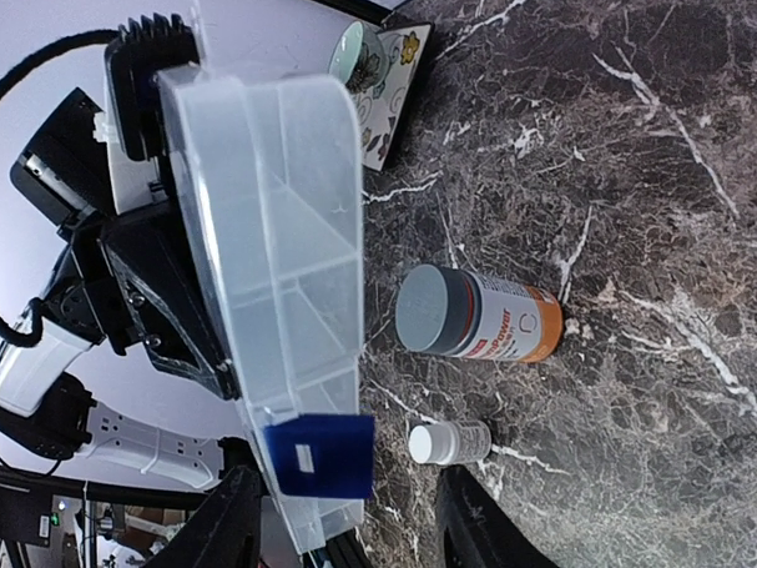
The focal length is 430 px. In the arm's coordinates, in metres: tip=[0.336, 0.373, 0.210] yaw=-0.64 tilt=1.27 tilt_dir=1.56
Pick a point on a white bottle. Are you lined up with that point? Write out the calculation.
White bottle: pixel (442, 443)
Going straight down, the gripper lands at: (347, 486)
Error right in the image ≈ -0.146 m (measured in the arm's xy plane; from this camera angle, the point appears right of the landing spot)
Error up in the image ≈ 0.016 m
Image right, in the arm's axes = (cos(yaw), sin(yaw)) = (cos(-0.64), sin(-0.64)) = (0.802, -0.597)
Image up, in the arm's axes = (-sin(yaw), cos(yaw)) = (0.597, 0.802)
Move = error right × image right + error up × image up = -0.146 × (0.802, -0.597) + 0.016 × (0.597, 0.802) = (-0.108, 0.100) m
New position = tip + move = (0.336, 0.373) + (-0.108, 0.100) = (0.228, 0.473) m
Distance to move = √((-0.108)² + 0.100²) = 0.147 m
Lined up (within 0.02 m)? 0.147 ≥ 0.02, so no
